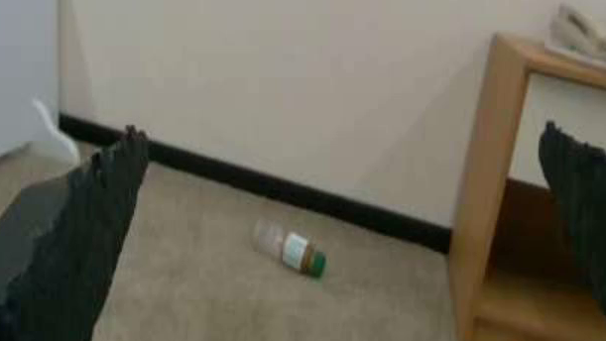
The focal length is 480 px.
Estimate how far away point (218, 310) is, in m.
0.899
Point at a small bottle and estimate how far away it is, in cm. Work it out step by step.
Location: (292, 249)
Edge pixels: (254, 231), (325, 267)
Size in the image = √((325 - 254)² + (267 - 231)²) = 80 px
Physical size ≈ 17.2 cm
Distance = focal length · physical size / size in the image = 480 · 17.2 / 80 = 103.2 cm
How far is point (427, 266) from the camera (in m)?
1.164
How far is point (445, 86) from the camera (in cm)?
114.4
